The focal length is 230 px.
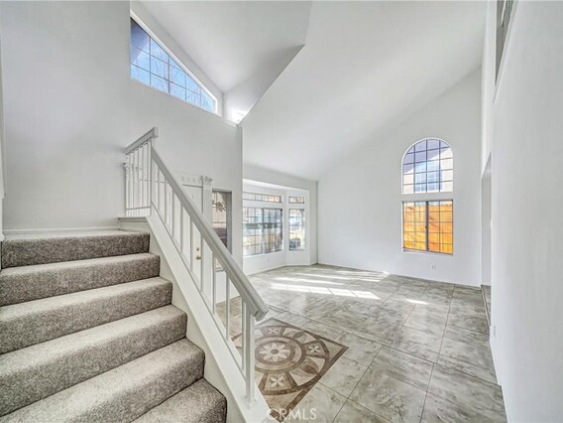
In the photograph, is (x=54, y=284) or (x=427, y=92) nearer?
(x=54, y=284)

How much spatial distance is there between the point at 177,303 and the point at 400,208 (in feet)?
20.2

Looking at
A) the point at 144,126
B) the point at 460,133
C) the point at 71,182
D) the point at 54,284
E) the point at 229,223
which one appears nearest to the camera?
the point at 54,284

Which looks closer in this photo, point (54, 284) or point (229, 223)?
point (54, 284)

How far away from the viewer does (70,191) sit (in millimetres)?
2730

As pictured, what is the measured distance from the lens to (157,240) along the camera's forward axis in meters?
1.99

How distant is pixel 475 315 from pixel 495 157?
2.86 meters

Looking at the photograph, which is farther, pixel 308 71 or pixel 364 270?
pixel 364 270

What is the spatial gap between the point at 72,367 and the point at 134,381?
31cm

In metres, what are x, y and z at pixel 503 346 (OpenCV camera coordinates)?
(1.89, 1.15, 1.94)

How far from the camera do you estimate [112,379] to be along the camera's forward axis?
123 centimetres

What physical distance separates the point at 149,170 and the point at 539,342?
300cm

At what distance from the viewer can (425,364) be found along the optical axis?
2481mm

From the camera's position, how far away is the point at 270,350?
2773 millimetres

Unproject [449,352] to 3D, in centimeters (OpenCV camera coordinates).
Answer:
(201, 168, 272)

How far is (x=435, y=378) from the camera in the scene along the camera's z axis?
2.27 m

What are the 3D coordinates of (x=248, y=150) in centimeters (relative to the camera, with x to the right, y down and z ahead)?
(-74, -138, 522)

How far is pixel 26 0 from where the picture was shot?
2.53 metres

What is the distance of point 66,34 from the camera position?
109 inches

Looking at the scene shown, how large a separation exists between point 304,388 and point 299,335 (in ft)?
3.21

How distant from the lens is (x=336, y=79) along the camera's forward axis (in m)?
4.10

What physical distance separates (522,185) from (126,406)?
8.03 ft

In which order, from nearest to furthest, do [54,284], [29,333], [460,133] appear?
1. [29,333]
2. [54,284]
3. [460,133]
